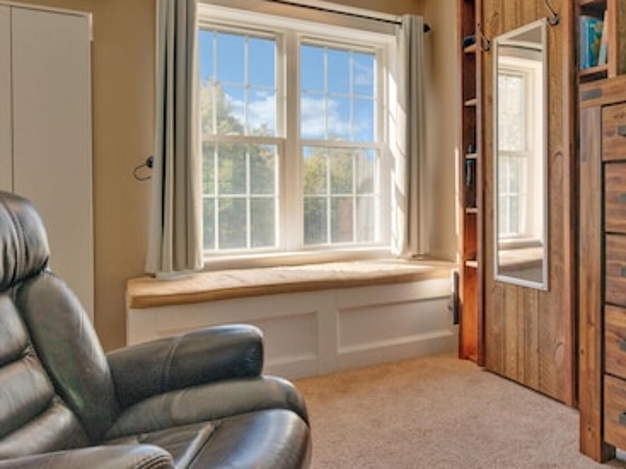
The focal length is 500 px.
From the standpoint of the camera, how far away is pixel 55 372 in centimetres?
146

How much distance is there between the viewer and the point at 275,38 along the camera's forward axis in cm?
331

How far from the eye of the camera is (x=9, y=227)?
1.45 m

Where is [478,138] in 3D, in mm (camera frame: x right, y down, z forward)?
(963, -555, 2780)

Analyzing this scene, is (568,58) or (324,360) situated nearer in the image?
(568,58)

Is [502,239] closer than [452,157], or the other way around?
[502,239]

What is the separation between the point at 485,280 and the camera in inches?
113

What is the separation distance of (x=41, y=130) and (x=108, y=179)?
484 millimetres

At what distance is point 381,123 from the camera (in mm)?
3681

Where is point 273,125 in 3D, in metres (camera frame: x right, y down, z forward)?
(-0.26, -0.75, 3.36)

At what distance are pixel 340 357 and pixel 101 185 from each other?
1.68 meters

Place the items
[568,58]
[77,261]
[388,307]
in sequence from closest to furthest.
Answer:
[568,58] → [77,261] → [388,307]

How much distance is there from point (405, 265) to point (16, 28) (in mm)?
2499

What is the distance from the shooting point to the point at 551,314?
2.44 m

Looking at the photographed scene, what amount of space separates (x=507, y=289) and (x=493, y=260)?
0.59 feet

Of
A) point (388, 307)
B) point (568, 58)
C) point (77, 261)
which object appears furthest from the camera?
point (388, 307)

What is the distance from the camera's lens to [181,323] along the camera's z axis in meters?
2.67

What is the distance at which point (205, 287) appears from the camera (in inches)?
106

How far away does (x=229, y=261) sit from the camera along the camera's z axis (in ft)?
10.5

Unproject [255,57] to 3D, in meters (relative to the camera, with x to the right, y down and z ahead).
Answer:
(-0.38, -1.19, 3.29)

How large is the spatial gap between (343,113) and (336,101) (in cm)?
10

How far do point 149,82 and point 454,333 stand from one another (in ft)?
8.05
